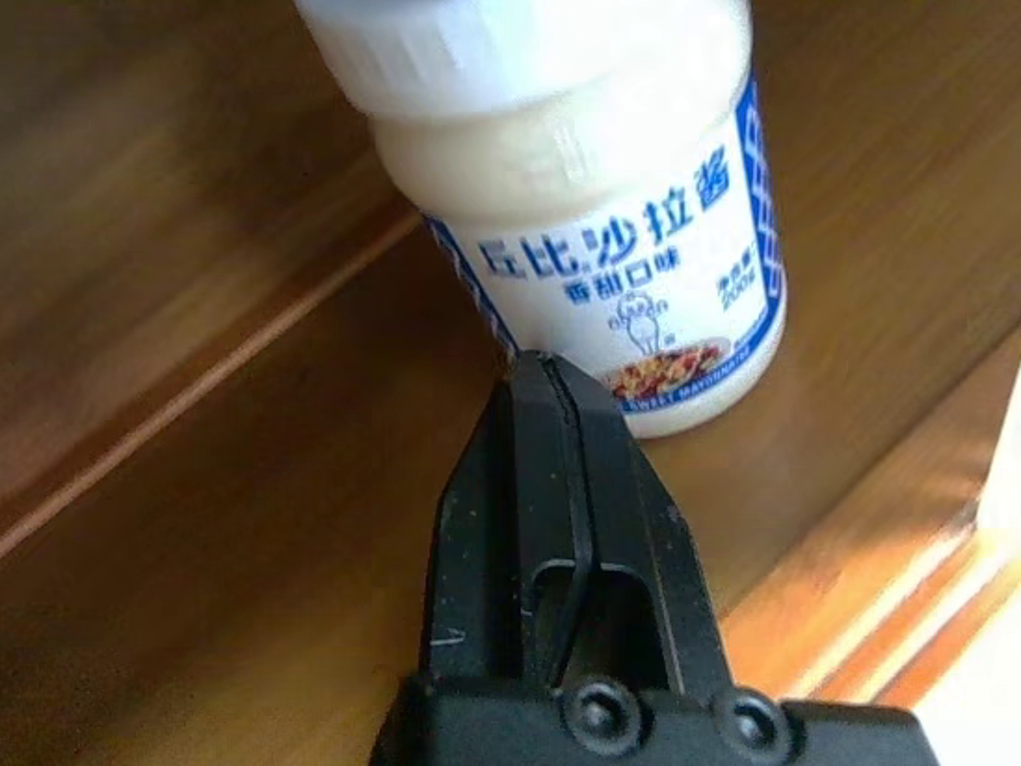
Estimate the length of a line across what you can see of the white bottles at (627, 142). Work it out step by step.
Physical size ≈ 5.6 cm
Endpoints: (388, 173), (759, 126)
Apparent size = √((759 - 388)² + (173 - 126)²) = 374 px
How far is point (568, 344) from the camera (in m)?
0.124
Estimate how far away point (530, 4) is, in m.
0.080
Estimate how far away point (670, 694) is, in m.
0.060
